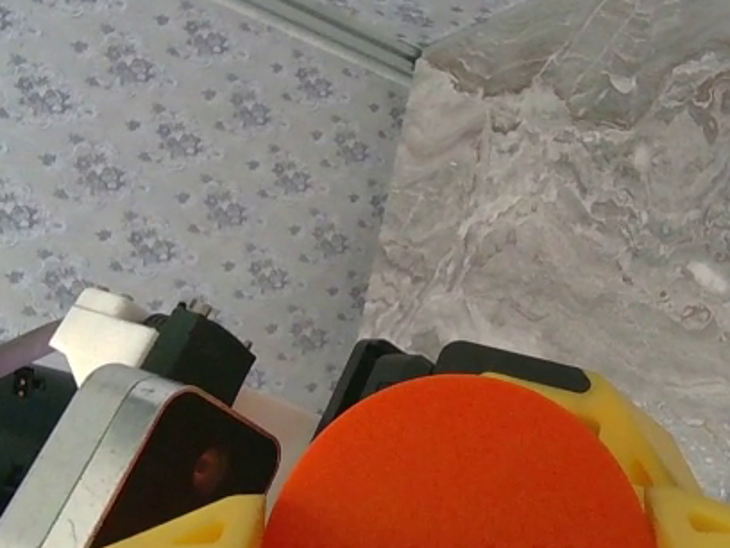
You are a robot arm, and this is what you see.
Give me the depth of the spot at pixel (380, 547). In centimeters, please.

7.9 cm.

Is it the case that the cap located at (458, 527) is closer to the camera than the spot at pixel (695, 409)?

Yep.

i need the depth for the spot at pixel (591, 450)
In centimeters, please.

7.9 cm.

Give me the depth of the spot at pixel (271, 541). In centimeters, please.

8.3 cm.

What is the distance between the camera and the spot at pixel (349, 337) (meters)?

0.857 m.

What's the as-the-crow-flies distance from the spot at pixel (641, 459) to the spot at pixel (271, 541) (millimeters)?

87 mm.

